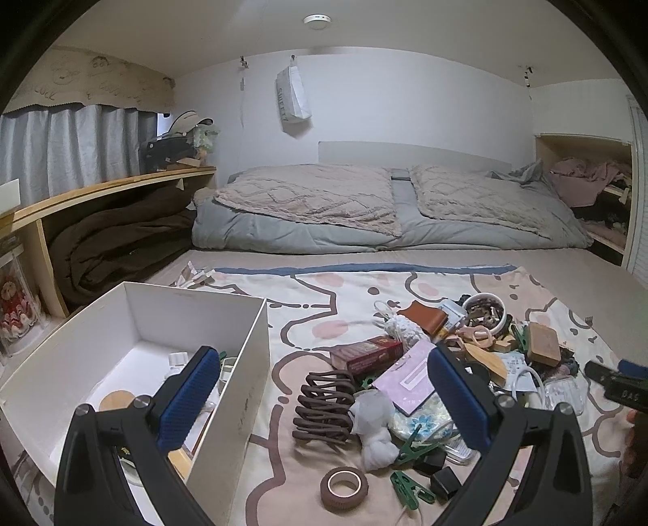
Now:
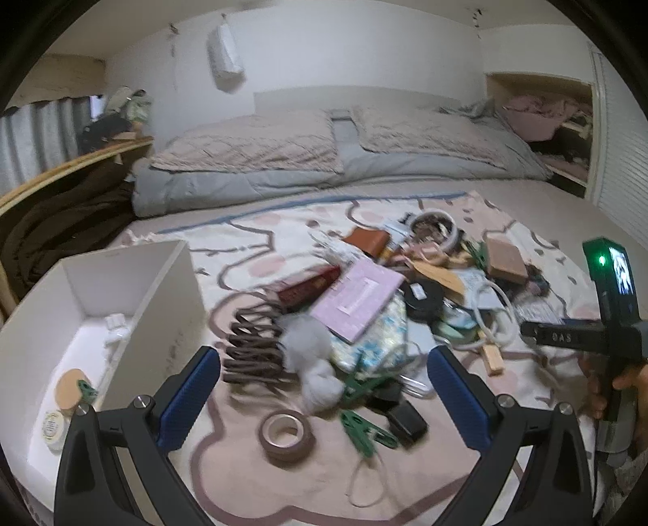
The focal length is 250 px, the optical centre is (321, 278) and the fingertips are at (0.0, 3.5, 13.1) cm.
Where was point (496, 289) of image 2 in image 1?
[533, 373]
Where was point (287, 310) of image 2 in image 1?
[354, 379]
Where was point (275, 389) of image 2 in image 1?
[335, 447]
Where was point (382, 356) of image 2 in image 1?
[434, 429]
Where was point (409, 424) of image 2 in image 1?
[448, 485]
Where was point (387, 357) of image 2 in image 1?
[438, 430]
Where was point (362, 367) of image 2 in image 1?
[416, 436]
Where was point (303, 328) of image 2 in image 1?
[374, 402]
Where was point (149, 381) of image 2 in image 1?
[228, 434]
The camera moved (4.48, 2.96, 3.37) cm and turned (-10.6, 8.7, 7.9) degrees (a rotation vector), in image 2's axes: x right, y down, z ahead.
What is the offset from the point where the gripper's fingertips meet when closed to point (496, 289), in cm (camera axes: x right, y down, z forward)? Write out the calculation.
Match in image 1: (533, 373)
Lens distortion: too large to triangulate
Depth ≈ 25.5 cm
Right of the camera ≈ 21.8 cm
Down from the camera ≈ 1.4 cm
From the fingertips = (right, down, depth) - fingertips = (21.8, 1.4, 25.5) - (0.0, 3.5, 13.1) = (21.8, -2.1, 12.4) cm
Between the fingers? no
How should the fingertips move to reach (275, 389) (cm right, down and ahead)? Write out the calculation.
Match in image 1: (335, 447)
Lens distortion: too large to triangulate
Depth ≈ 21.6 cm
Right of the camera ≈ -4.4 cm
Down from the camera ≈ 10.5 cm
From the fingertips = (right, down, depth) - fingertips = (-4.4, 10.5, 21.6) - (0.0, 3.5, 13.1) = (-4.4, 7.0, 8.5) cm
Between the fingers? no
